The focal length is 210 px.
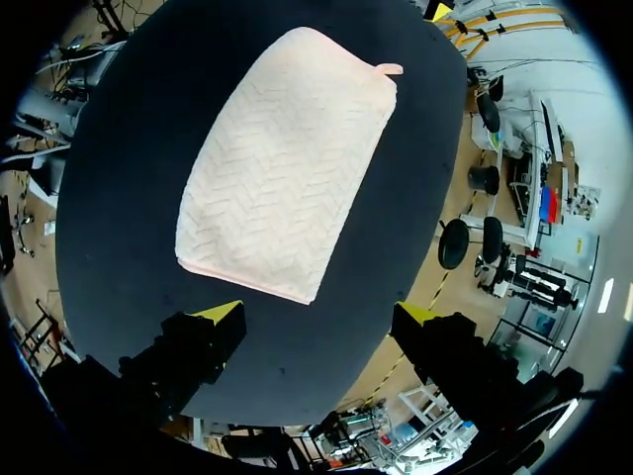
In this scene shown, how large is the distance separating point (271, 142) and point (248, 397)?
0.452m

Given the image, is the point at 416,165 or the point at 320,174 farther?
the point at 416,165

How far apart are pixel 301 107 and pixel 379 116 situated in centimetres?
11.0

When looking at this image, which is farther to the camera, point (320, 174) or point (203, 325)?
point (320, 174)

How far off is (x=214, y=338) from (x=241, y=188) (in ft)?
0.585

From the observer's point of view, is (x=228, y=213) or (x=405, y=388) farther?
(x=405, y=388)

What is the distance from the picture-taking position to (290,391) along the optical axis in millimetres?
337

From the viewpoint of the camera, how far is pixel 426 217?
355mm

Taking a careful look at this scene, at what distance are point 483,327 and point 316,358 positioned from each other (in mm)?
3591

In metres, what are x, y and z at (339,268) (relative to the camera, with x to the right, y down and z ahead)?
(0.028, 0.051, 0.312)

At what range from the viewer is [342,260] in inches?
12.24

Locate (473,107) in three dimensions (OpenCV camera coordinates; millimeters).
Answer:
(1306, -1096, 1175)

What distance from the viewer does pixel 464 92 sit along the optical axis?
337 mm

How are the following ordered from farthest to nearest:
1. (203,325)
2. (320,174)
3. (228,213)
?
(320,174)
(228,213)
(203,325)

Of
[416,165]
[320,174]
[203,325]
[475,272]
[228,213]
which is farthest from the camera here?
[475,272]

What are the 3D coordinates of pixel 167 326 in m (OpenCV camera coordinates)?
(-0.065, 0.039, 0.064)

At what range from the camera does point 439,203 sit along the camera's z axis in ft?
1.184

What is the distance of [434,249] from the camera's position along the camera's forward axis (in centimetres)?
143.5

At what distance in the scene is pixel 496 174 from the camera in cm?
120.9

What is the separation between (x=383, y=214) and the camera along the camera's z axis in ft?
1.048

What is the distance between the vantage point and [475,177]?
4.465ft

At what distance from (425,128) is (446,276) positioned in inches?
65.25

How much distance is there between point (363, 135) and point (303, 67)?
12.2 cm
